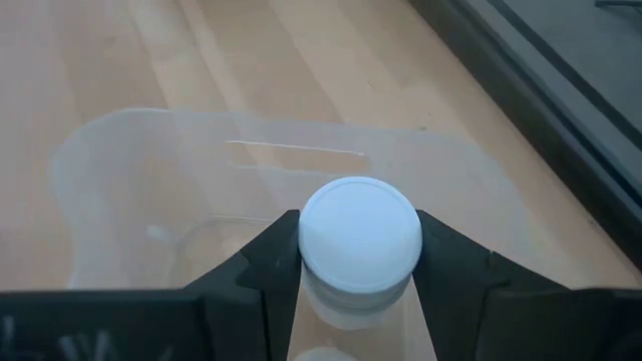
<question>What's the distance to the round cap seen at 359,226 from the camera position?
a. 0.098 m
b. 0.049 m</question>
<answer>a. 0.098 m</answer>
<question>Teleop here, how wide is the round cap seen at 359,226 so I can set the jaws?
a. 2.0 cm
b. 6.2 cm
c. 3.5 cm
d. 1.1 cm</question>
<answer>c. 3.5 cm</answer>
